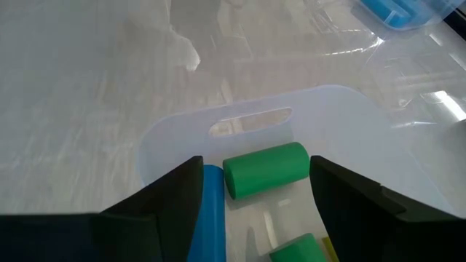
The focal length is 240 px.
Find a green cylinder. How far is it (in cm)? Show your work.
Position in the image: (264, 169)
Opposite edges: (226, 181), (307, 155)
Size in pixels = sqrt((307 - 226)^2 + (181 - 155)^2) = 85 px
Physical size: about 6.3 cm
Depth = focal length * physical size / size in pixels = 240 * 6.3 / 85 = 17.8 cm
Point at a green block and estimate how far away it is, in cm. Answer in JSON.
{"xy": [300, 250], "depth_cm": 14.3}
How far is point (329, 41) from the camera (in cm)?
31.2
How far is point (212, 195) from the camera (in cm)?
15.3
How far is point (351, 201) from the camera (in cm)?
7.5
